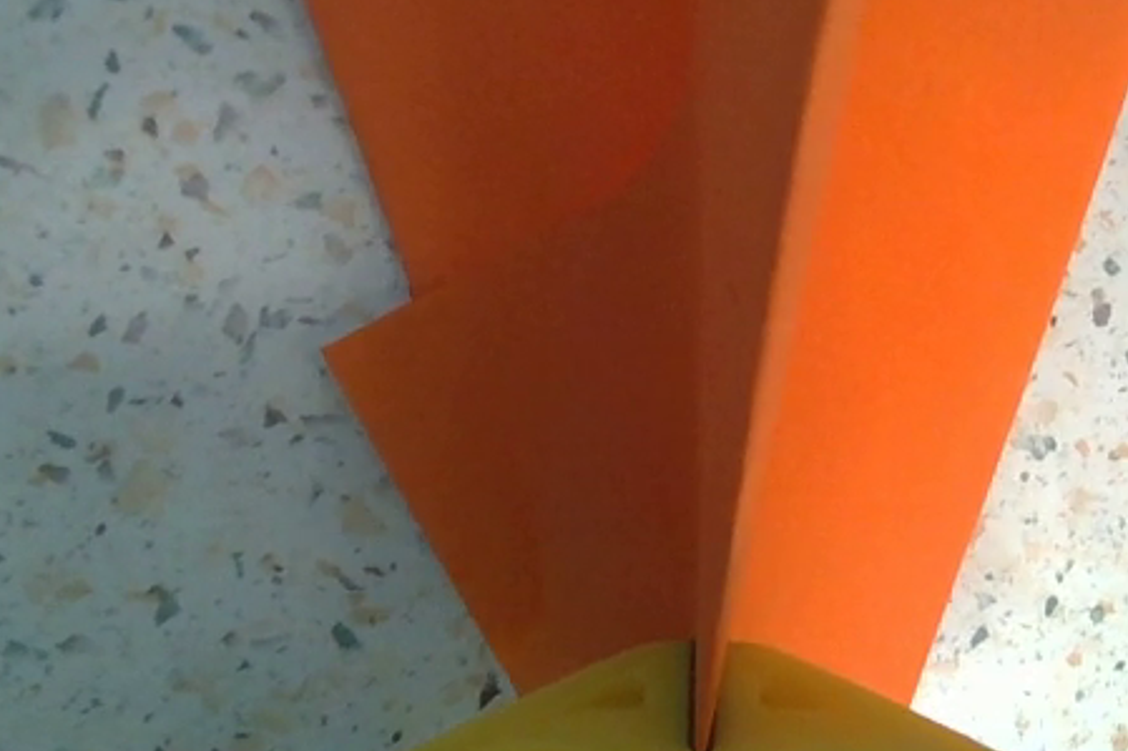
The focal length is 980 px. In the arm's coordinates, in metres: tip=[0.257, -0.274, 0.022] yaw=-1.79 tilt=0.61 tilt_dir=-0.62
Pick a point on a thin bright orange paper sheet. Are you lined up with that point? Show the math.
Thin bright orange paper sheet: pixel (732, 46)
Spot straight below the gripper: (674, 669)
Error right in the image ~ 0.005 m
Error up in the image ~ 0.067 m
Image right, in the arm's axes = (cos(yaw), sin(yaw)) = (cos(-1.79), sin(-1.79)) = (-0.217, -0.976)
Image up, in the arm's axes = (-sin(yaw), cos(yaw)) = (0.976, -0.217)
Move = error right * image right + error up * image up = 0.005 * (-0.217, -0.976) + 0.067 * (0.976, -0.217) = (0.064, -0.019) m
Goal = tip + move = (0.257, -0.274) + (0.064, -0.019) = (0.321, -0.293) m
Distance to move = sqrt(0.064**2 + (-0.019)**2) = 0.067 m
Lined up (within 0.02 m)? 0.067 >= 0.02, so no
